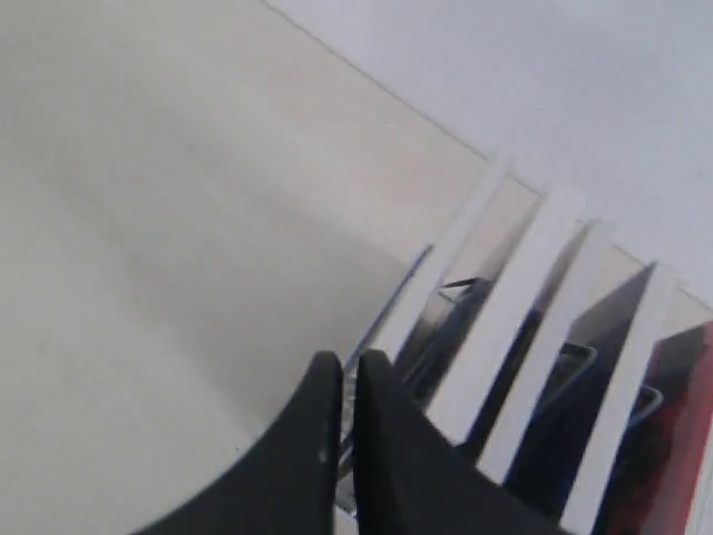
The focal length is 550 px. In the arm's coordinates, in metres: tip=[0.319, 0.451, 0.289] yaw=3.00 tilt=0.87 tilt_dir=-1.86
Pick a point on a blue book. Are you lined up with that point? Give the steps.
Blue book: pixel (585, 390)
Spot straight below the gripper: (268, 496)
Gap right in the image ≈ 0.136 m
Gap up in the image ≈ 0.037 m
Image right, in the arm's axes = (cos(yaw), sin(yaw)) = (cos(3.00), sin(3.00)) = (-0.990, 0.141)
Image up, in the arm's axes = (-sin(yaw), cos(yaw)) = (-0.141, -0.990)
Move = gap right × image right + gap up × image up = 0.136 × (-0.990, 0.141) + 0.037 × (-0.141, -0.990) = (-0.140, -0.017) m
Goal = tip + move = (0.319, 0.451) + (-0.140, -0.017) = (0.179, 0.434) m
Length of the move = √((-0.140)² + (-0.017)²) = 0.141 m
Lined up (within 0.02 m)? 0.141 ≥ 0.02, so no
